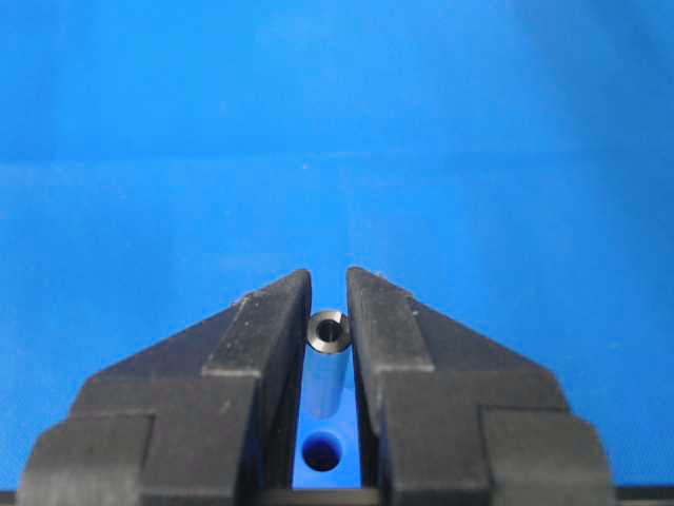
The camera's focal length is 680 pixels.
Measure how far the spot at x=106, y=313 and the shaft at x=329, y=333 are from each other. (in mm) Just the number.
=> 168
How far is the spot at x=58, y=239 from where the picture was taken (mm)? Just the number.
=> 317
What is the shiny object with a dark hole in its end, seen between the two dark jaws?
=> It is a small cylindrical part, like a hollow shaft or pin.
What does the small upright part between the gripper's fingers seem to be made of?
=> It seems to be made of metal.
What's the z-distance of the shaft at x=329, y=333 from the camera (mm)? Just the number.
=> 159
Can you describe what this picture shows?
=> Two dark gripper fingers are positioned around a small silvery cylinder with a hole in its end, against a bright blue surface that has a round dark hole nearby.
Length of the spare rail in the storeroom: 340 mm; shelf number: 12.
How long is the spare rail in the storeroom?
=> 340 mm
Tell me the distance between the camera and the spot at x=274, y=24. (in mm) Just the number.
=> 414
